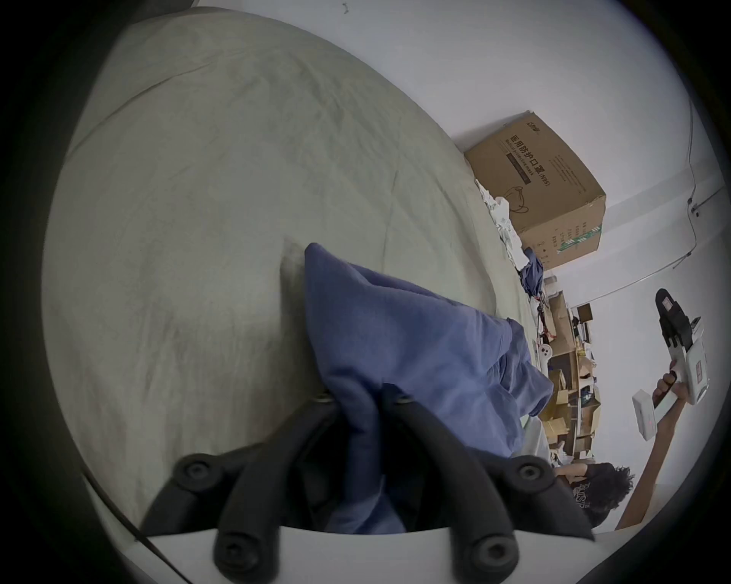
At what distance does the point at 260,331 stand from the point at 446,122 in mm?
1179

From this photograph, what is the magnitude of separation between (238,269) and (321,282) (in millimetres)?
39

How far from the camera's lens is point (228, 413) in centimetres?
6.3

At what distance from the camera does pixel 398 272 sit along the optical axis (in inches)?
6.39

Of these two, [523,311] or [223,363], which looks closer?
[223,363]

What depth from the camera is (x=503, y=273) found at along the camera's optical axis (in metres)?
0.449

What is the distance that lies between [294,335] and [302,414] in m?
0.036

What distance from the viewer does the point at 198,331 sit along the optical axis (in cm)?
6.6

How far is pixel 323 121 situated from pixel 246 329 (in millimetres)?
205

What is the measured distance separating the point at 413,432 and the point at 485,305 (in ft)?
0.872

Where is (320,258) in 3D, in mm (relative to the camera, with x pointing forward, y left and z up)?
(103, 22, 17)

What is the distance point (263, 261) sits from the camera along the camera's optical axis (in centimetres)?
9.4

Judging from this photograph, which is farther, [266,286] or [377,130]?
[377,130]

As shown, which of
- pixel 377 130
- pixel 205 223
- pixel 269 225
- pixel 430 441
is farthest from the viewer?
pixel 377 130

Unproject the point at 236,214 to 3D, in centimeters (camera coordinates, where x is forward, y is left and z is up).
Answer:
(9.0, 6.4, 3.9)

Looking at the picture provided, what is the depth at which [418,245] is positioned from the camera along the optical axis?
197 mm

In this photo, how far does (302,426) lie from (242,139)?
6.43 inches

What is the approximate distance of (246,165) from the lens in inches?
3.96

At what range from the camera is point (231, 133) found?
97 mm

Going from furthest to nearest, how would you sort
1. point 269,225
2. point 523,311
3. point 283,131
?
point 523,311 → point 283,131 → point 269,225

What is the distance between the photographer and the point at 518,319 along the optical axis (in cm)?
43.9

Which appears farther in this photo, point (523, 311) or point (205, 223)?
point (523, 311)

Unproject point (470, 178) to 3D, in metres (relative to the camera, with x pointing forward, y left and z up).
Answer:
(0.660, -0.383, 0.417)
